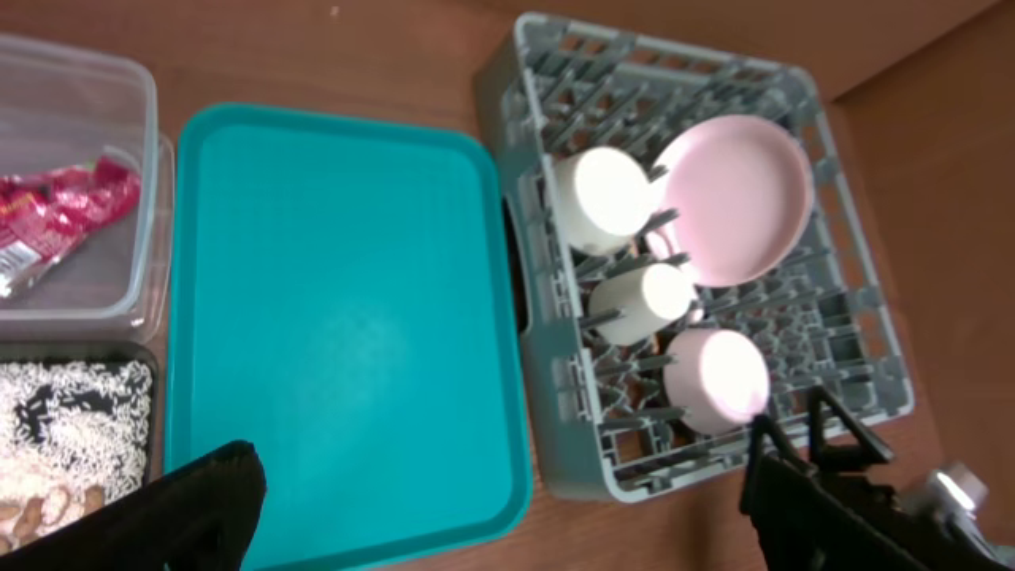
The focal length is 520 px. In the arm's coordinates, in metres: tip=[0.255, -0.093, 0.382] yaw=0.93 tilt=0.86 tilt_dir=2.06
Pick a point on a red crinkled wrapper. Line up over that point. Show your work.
Red crinkled wrapper: at (65, 202)
Going straight down, the gripper lands at: (299, 448)
Gap right in the picture: about -0.190 m
Gap up in the picture: about 0.176 m
Picture right, in the arm's axes = (cos(yaw), sin(yaw)) = (cos(0.93), sin(0.93)) = (0.598, 0.802)
Picture up, in the arm's axes = (-sin(yaw), cos(yaw)) = (-0.802, 0.598)
Move = gap right * picture right + gap up * picture up = -0.190 * (0.598, 0.802) + 0.176 * (-0.802, 0.598) = (-0.255, -0.047) m
New position = tip + move = (0.255, -0.093) + (-0.255, -0.047) = (0.000, -0.140) m
Distance to move = sqrt((-0.255)^2 + (-0.047)^2) = 0.259 m
Already lined up (within 0.02 m)? 0.259 >= 0.02, so no
